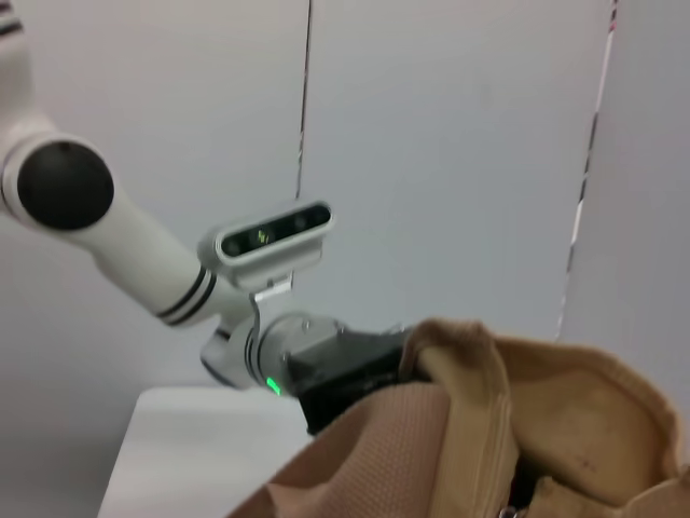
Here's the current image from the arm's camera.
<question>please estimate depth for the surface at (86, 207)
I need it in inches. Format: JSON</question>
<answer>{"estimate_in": 16.3}</answer>
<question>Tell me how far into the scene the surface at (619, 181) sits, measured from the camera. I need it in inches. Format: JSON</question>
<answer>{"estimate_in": 33.7}</answer>
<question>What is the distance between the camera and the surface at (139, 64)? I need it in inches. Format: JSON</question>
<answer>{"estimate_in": 31.3}</answer>
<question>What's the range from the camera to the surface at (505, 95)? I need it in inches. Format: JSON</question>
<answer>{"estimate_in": 34.4}</answer>
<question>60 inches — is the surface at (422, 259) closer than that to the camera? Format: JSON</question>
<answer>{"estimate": true}</answer>
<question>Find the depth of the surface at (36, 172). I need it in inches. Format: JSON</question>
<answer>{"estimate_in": 15.6}</answer>
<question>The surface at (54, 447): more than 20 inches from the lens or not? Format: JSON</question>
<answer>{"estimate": true}</answer>
